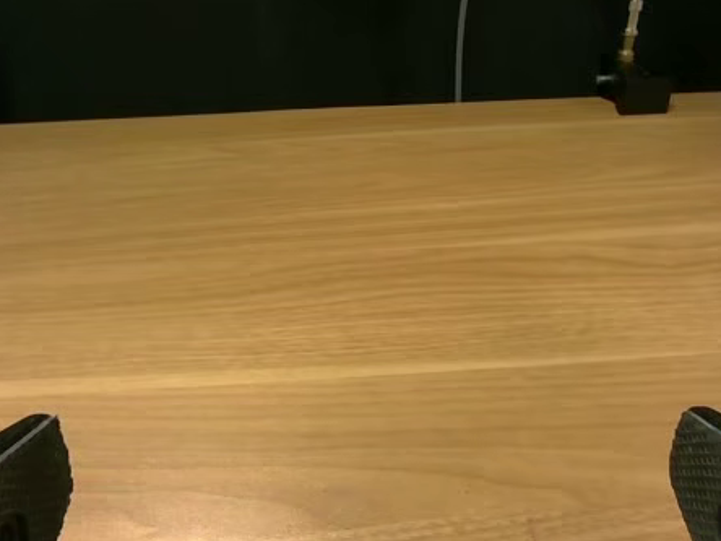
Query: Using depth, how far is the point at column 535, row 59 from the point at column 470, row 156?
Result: 23.7 centimeters
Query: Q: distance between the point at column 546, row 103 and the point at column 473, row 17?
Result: 13.1 centimeters
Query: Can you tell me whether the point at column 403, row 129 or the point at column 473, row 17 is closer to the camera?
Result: the point at column 403, row 129
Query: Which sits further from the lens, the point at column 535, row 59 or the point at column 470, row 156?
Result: the point at column 535, row 59
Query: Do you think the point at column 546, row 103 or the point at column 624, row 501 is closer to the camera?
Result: the point at column 624, row 501
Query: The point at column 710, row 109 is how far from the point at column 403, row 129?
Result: 28.5 centimeters
